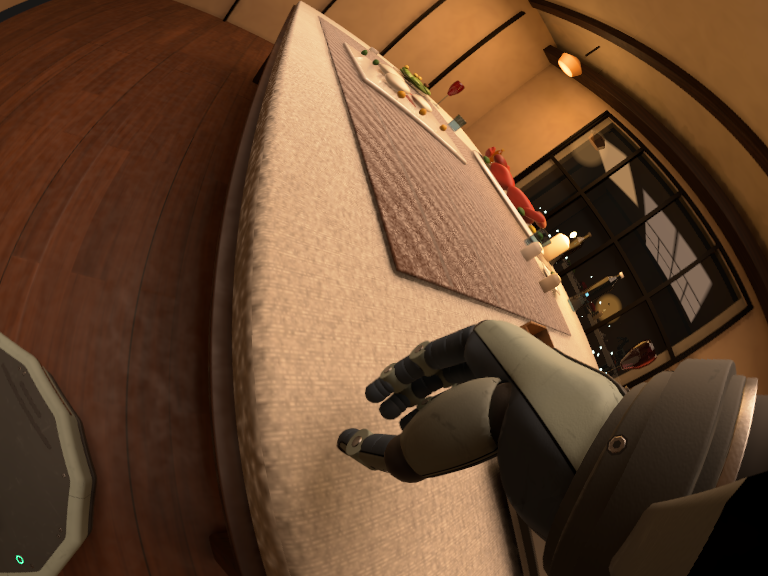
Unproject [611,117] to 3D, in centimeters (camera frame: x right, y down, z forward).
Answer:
(300.5, -225.2, 260.7)

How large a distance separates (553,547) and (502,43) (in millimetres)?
5076

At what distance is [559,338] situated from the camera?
81.7 centimetres

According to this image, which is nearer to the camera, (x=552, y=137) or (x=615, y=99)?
(x=615, y=99)

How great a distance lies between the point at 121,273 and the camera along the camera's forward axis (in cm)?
67.5

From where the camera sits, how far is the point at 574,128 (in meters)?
3.058

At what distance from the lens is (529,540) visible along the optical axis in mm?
188

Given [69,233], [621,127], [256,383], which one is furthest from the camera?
[621,127]

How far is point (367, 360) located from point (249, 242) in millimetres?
128

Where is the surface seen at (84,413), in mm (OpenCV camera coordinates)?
(-775, 325, 426)

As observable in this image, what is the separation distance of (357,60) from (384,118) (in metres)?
0.449

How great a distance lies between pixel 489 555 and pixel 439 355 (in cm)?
23.8

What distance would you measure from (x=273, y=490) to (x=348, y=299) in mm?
154

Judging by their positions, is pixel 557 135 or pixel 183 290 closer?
pixel 183 290

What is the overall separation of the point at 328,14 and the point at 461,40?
186.4 centimetres

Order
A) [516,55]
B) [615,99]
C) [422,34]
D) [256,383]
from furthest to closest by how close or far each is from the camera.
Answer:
[516,55]
[422,34]
[615,99]
[256,383]

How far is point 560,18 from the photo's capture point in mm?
2313

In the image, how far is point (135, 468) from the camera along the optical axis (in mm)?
464

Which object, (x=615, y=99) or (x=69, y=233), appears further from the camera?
(x=615, y=99)

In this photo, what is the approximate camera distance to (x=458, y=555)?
0.165 meters

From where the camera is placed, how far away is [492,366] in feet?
0.283

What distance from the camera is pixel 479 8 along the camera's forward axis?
2.568m

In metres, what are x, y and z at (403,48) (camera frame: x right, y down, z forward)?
(0.265, -3.251, 3.075)
